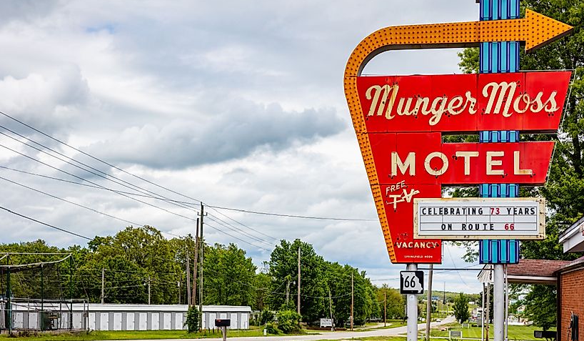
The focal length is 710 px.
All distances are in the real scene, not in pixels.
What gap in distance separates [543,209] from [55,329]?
3478 centimetres

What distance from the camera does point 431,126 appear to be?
18.4 m

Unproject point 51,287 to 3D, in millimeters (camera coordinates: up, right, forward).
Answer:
(-7741, -15981, 47062)

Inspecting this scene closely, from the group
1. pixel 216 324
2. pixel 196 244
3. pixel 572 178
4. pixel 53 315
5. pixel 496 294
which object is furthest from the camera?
pixel 196 244

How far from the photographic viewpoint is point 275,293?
78392 millimetres

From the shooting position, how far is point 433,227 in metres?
17.4

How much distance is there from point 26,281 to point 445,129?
45104 mm

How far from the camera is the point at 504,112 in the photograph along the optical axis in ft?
59.0

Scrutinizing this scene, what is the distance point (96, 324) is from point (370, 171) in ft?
156

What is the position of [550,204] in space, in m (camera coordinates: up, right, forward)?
(-1.44, 11.10, 30.48)

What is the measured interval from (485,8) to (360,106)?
161 inches

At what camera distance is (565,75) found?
17.6 m

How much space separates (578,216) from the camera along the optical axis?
29384mm

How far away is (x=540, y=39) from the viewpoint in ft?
59.1

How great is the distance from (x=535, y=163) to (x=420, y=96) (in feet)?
10.9

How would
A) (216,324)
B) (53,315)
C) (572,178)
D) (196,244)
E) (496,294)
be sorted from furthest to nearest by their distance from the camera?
(196,244) → (53,315) → (572,178) → (216,324) → (496,294)

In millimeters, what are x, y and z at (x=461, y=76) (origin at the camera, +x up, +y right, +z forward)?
(2393, 4338, 18143)

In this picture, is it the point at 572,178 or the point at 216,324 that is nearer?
the point at 216,324

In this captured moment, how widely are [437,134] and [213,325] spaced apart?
52.7 meters

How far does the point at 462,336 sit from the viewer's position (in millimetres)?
63681

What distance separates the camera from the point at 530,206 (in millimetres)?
17153

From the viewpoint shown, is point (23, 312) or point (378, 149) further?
point (23, 312)

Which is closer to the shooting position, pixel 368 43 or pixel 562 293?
pixel 368 43
